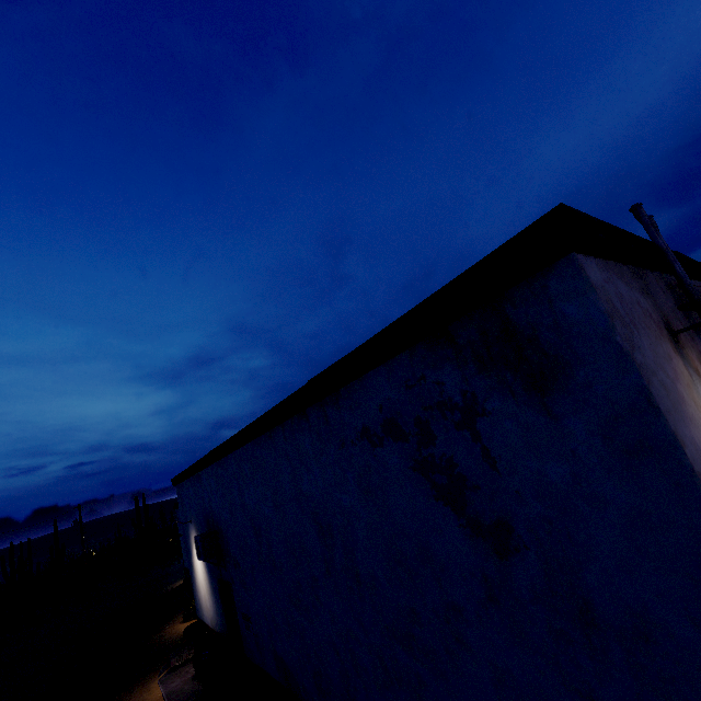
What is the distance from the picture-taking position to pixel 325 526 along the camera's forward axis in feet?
14.6

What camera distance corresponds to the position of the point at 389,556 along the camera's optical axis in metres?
3.54

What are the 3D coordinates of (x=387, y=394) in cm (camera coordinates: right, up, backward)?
(35, -43, -338)

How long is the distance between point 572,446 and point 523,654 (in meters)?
1.62

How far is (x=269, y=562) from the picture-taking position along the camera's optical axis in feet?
19.7

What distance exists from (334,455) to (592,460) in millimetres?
2725

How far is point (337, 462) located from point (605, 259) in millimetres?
3221

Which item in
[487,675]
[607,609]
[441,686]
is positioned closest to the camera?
[607,609]

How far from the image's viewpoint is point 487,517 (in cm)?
262

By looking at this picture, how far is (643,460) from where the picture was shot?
1861mm

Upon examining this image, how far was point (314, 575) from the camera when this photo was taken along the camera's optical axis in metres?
4.79

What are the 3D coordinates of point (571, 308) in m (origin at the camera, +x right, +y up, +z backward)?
(1.30, 0.25, -2.07)

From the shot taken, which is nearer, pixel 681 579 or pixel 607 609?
pixel 681 579

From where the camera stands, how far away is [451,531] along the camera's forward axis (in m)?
2.90

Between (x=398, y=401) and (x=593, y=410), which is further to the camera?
(x=398, y=401)

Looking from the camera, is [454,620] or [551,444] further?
[454,620]

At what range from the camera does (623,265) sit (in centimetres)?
261

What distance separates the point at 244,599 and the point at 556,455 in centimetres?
757

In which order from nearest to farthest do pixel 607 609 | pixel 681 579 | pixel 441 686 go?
1. pixel 681 579
2. pixel 607 609
3. pixel 441 686

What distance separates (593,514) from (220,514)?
26.2ft

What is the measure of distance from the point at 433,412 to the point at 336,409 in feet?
4.62

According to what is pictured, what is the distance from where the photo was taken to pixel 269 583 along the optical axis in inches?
239

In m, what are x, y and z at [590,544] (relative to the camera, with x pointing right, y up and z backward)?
(1.43, -1.16, -2.09)
